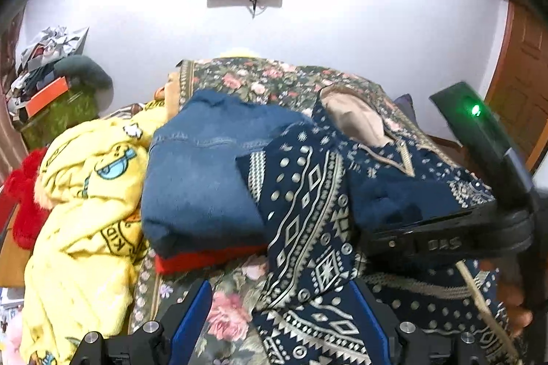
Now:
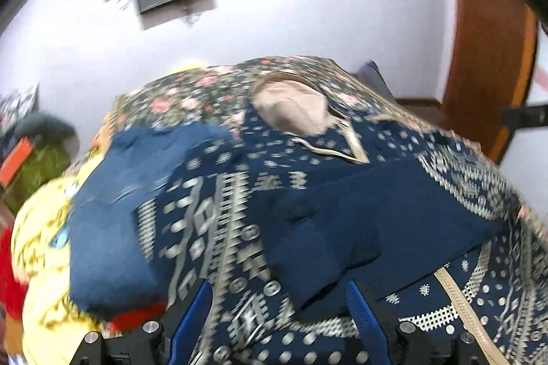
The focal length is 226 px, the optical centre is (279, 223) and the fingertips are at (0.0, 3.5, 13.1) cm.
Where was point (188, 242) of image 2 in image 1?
[298, 193]
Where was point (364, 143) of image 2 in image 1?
[413, 162]
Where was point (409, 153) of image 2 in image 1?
[441, 179]
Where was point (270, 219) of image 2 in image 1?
[358, 195]
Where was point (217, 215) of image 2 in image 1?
[323, 179]
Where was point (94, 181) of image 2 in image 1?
[181, 123]
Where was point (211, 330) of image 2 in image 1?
[298, 273]
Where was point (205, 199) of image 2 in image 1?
[316, 165]
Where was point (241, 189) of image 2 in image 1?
[339, 166]
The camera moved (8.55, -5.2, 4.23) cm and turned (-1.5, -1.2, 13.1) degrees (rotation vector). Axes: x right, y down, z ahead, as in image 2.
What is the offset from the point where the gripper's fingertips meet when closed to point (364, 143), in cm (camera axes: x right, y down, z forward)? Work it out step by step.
In image 1: (413, 162)
Lens distortion: too large to triangulate
Depth ≈ 25.2 cm
Right of the camera ≈ 10.5 cm
Down from the camera ≈ -9.9 cm
From the fingertips = (right, down, depth) − fingertips = (10.5, -9.9, 25.2) − (0.0, 3.5, 13.1) = (10.5, -13.4, 12.1) cm
Is that point where the fingertips would close? no
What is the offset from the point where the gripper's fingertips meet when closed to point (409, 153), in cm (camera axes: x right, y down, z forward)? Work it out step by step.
In image 1: (441, 179)
Lens distortion: too large to triangulate
Depth ≈ 25.6 cm
Right of the camera ≈ 17.4 cm
Down from the camera ≈ -9.4 cm
From the fingertips = (right, down, depth) − fingertips = (17.4, -9.4, 25.6) − (0.0, 3.5, 13.1) = (17.4, -12.9, 12.5) cm
Is that point where the fingertips would close? no
